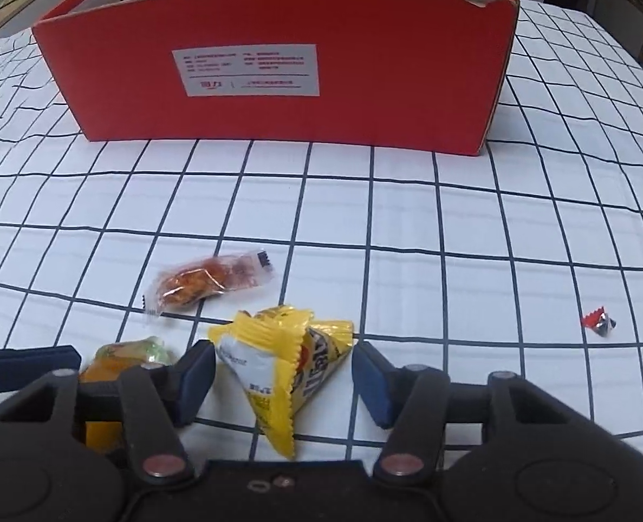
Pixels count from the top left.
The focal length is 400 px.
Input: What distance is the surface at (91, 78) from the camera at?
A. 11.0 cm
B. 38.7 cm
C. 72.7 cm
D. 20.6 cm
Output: D. 20.6 cm
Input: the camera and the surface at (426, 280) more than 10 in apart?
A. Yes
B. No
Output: B. No
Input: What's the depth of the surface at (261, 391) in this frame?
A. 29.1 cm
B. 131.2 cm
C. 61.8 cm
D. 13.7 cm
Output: D. 13.7 cm
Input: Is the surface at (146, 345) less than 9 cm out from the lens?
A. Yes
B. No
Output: B. No
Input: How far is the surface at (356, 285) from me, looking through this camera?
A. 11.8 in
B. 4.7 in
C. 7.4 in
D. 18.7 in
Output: C. 7.4 in
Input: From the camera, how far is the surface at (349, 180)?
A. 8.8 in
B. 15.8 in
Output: A. 8.8 in
